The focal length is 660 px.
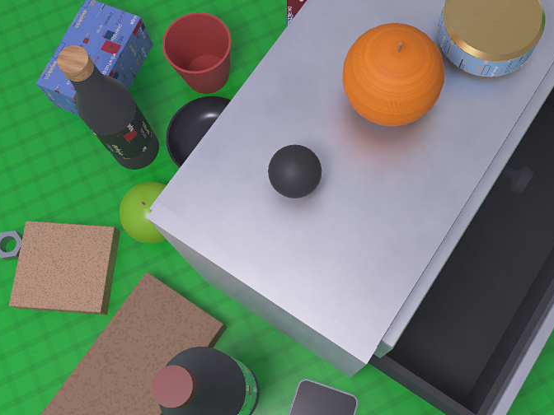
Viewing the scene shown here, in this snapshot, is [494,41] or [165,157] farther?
[165,157]

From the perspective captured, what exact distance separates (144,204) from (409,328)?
33.9cm

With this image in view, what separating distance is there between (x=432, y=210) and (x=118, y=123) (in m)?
0.375

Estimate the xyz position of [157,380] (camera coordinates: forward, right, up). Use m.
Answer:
(0.486, -0.088, -0.127)

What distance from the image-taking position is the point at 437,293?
30.37 inches

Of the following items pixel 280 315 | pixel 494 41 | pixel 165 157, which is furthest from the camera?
pixel 165 157

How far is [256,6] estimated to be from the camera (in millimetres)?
919

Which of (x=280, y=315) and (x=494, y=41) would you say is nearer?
(x=494, y=41)

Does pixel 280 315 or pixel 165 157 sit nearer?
pixel 280 315

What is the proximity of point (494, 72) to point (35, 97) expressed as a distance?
24.22 inches

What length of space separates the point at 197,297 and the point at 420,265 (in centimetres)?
36.3

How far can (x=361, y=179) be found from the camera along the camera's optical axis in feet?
1.775

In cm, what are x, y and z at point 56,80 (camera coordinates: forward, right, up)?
(82.6, -27.2, 15.7)

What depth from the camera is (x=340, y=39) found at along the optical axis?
1.901 ft

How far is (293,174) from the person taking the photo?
502mm

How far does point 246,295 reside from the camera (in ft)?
2.014

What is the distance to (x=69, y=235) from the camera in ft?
2.660

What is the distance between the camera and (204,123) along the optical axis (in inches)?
34.16

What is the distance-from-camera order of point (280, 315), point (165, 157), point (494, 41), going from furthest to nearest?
point (165, 157), point (280, 315), point (494, 41)

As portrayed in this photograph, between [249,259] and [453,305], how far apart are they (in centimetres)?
33.9

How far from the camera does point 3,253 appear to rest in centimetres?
82.0

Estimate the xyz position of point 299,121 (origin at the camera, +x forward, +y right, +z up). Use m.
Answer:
(0.559, 0.019, 0.073)

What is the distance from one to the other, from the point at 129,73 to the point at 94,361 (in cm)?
37.1
